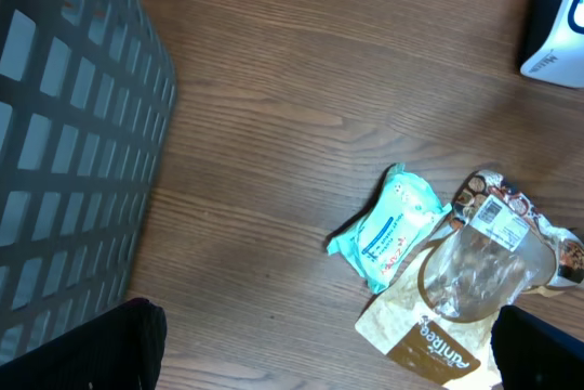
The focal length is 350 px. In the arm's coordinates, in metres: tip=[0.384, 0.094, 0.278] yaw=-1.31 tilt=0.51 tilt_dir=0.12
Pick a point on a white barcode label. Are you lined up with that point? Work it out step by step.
White barcode label: at (495, 221)
Where the gripper would land: (304, 240)
Gap right in the picture ≈ 0.194 m
Gap up in the picture ≈ 0.023 m
Picture right, in the arm's axes = (cos(yaw), sin(yaw)) = (cos(-1.31), sin(-1.31)) = (0.258, -0.966)
Picture up, in the arm's axes = (-sin(yaw), cos(yaw)) = (0.966, 0.258)
Move = gap right × picture right + gap up × picture up = 0.194 × (0.258, -0.966) + 0.023 × (0.966, 0.258) = (0.072, -0.181) m
Goal = tip + move = (0.384, 0.094) + (0.072, -0.181) = (0.456, -0.087) m
Distance to move = √(0.072² + (-0.181)²) = 0.195 m
Lined up (within 0.02 m)? 0.195 ≥ 0.02, so no
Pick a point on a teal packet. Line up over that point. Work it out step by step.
Teal packet: at (379, 239)
Where the gripper would land: (304, 240)
Gap right in the picture ≈ 0.075 m
Gap up in the picture ≈ 0.003 m
Picture right, in the arm's axes = (cos(yaw), sin(yaw)) = (cos(-1.31), sin(-1.31)) = (0.258, -0.966)
Picture up, in the arm's axes = (-sin(yaw), cos(yaw)) = (0.966, 0.258)
Move = gap right × picture right + gap up × picture up = 0.075 × (0.258, -0.966) + 0.003 × (0.966, 0.258) = (0.022, -0.072) m
Goal = tip + move = (0.384, 0.094) + (0.022, -0.072) = (0.406, 0.022) m
Distance to move = √(0.022² + (-0.072)²) = 0.075 m
Already lined up (within 0.02 m)? 0.075 ≥ 0.02, so no
